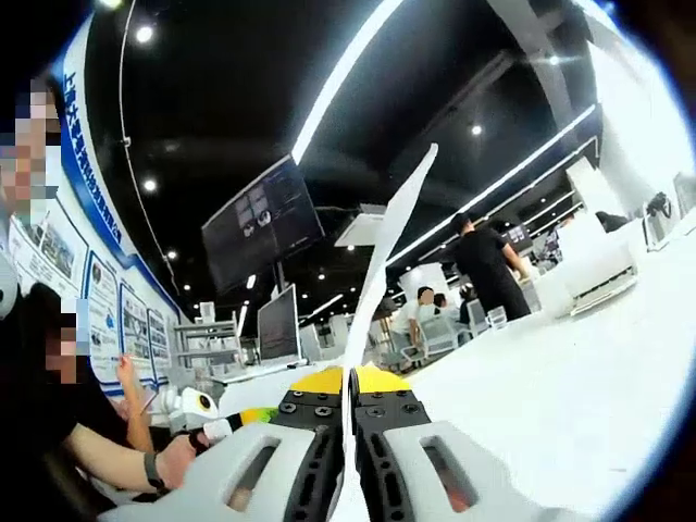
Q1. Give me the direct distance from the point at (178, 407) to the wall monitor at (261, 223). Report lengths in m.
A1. Estimated: 0.71m.

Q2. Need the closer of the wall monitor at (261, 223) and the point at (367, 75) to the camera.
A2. The nearer one is the wall monitor at (261, 223).

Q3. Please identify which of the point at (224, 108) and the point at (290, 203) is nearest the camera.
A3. The point at (290, 203), it seems.

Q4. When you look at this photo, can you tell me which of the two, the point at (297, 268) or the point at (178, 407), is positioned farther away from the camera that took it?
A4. Farther: the point at (297, 268)

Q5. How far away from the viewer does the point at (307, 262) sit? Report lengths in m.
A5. Its depth is about 4.56m.

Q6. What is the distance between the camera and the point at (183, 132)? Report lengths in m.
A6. It's about 1.52m away.

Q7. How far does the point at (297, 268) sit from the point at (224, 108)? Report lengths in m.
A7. 3.50m or so.

